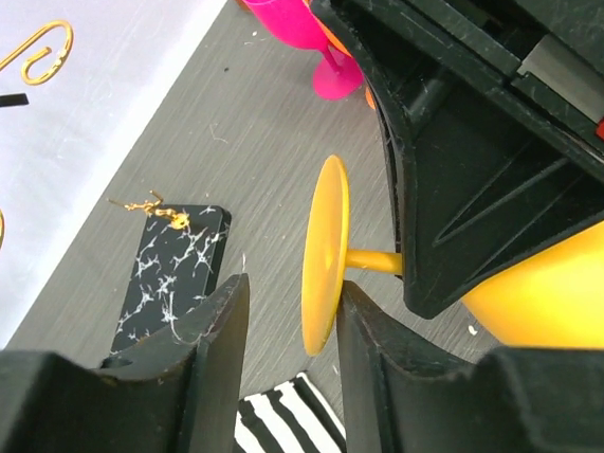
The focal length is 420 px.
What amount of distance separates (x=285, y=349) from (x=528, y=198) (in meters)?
0.363

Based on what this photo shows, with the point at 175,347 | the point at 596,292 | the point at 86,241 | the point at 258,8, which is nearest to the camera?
the point at 175,347

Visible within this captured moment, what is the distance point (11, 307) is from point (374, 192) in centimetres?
64.5

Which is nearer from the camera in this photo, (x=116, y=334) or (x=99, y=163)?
(x=116, y=334)

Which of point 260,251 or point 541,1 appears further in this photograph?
point 260,251

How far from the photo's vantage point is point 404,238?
0.138m

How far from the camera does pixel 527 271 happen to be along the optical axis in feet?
0.481

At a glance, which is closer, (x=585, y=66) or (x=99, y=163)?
(x=585, y=66)

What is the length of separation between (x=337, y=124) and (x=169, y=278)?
0.289 m

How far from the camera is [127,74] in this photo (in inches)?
25.71

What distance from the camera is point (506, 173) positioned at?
12.3 cm

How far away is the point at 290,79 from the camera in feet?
1.857

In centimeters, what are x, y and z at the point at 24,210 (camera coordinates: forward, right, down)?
(63.5, -43.2, -2.6)

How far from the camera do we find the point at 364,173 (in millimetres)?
469

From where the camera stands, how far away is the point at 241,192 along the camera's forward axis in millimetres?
546

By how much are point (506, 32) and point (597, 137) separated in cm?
3.6

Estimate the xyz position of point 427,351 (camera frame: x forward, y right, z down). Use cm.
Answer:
(8.1, 2.5, 2.5)

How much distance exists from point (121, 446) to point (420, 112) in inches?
3.80

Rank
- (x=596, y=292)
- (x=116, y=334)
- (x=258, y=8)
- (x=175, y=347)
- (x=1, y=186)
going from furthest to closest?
(x=1, y=186)
(x=116, y=334)
(x=258, y=8)
(x=596, y=292)
(x=175, y=347)

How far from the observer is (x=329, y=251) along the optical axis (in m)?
0.152

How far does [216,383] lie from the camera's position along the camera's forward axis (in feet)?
0.292

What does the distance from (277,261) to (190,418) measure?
42.0 cm

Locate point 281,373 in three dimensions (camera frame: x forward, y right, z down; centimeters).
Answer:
(44.1, -2.2, 15.8)
